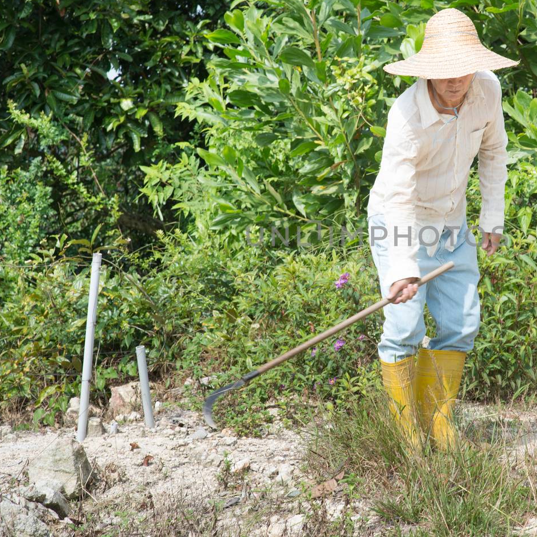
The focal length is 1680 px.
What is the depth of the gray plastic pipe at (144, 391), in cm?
750.8
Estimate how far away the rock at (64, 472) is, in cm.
620.3
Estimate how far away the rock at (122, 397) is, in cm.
798.0
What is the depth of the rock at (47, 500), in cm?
587.9
